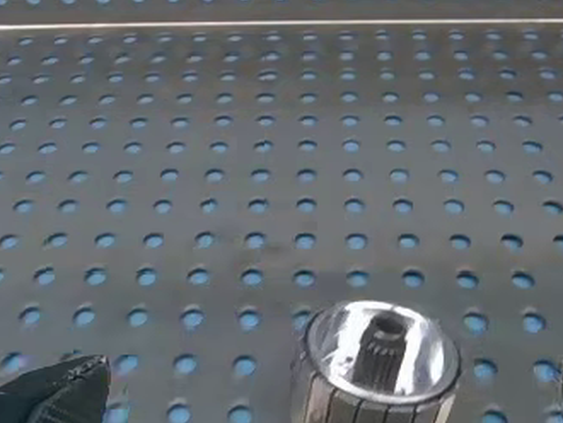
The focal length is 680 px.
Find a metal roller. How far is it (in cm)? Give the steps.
Pixel: (376, 364)
Edges: (294, 370), (450, 409)
Size in pixels = √((450 − 294)² + (409 − 370)²) = 161 px
Actual size ≈ 4.0 cm
Distance from the camera = focal length × actual size / size in pixels = 680 × 4.0 / 161 = 16.9 cm
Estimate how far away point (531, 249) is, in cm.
21.3
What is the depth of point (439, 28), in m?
0.301
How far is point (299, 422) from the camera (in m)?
0.173
